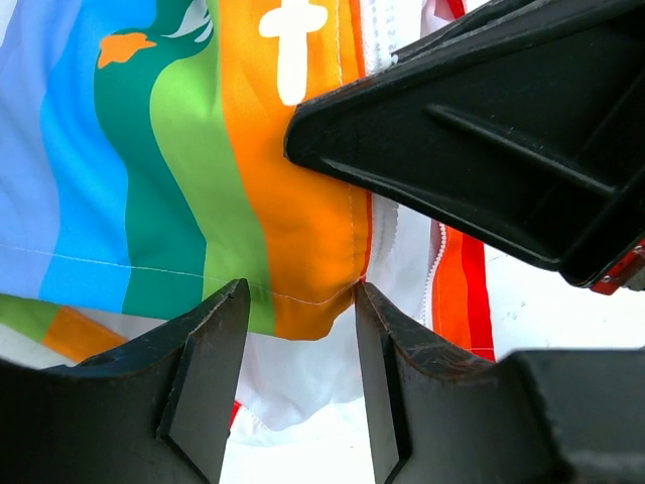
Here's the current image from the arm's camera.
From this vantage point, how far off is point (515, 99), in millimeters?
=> Around 91mm.
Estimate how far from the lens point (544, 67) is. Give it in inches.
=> Around 3.4in.
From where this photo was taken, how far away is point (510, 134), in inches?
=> Around 3.7in.
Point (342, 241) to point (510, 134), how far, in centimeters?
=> Around 5.3cm.
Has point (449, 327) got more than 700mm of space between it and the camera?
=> No.
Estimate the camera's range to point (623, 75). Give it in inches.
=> Around 3.5in.
